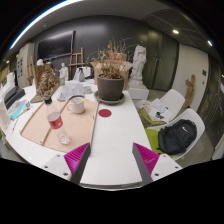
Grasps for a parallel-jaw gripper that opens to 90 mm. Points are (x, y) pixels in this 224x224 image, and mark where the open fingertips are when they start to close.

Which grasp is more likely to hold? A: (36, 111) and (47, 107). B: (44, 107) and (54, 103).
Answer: B

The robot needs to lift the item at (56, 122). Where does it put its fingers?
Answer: [[44, 109], [56, 101]]

